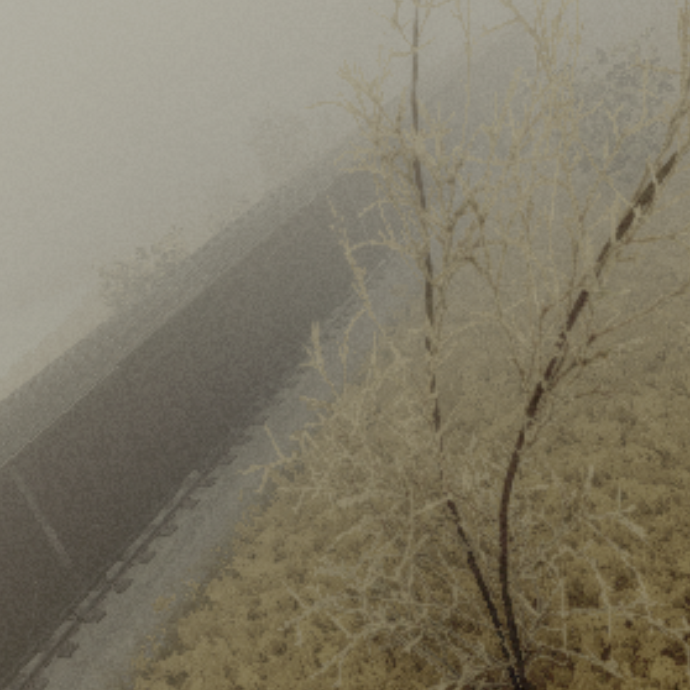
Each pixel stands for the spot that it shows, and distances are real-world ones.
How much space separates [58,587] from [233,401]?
7.62m

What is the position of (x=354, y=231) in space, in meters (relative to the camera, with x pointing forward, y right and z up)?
(29.50, 0.07, 4.14)

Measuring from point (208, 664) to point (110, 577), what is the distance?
484cm

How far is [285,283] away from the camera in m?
25.2

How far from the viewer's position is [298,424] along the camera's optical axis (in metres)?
23.7

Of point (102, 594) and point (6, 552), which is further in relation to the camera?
point (102, 594)

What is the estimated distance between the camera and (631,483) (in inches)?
656

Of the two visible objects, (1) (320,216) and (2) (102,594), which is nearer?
(2) (102,594)

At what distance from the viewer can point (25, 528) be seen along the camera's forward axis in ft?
51.4

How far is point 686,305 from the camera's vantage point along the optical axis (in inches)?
897

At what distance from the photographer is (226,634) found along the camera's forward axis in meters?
16.7

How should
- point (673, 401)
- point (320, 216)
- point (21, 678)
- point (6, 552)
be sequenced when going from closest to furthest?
point (6, 552), point (21, 678), point (673, 401), point (320, 216)

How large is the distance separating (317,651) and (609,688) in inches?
212

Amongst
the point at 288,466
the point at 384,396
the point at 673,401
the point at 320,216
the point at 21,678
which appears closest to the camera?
the point at 21,678

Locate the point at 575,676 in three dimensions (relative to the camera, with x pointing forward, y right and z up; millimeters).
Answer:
(13199, 3421, -5202)

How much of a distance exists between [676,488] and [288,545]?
8.05 m
